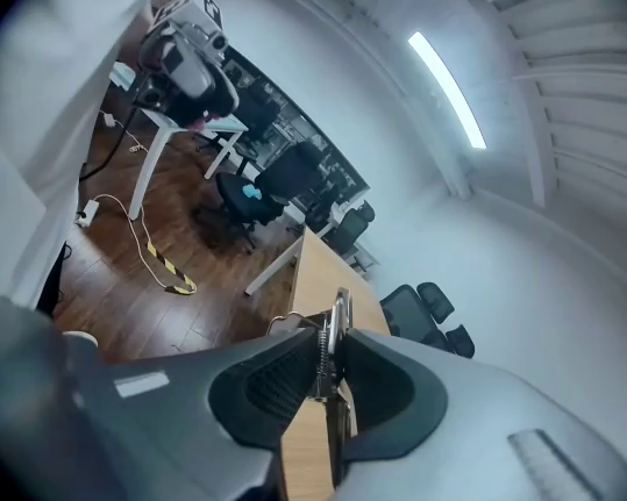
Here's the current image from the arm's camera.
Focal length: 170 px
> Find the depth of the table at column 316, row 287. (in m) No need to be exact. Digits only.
0.7
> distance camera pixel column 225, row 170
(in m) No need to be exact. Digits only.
1.9
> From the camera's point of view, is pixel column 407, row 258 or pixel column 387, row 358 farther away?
pixel column 407, row 258
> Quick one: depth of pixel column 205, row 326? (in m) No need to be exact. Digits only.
0.8
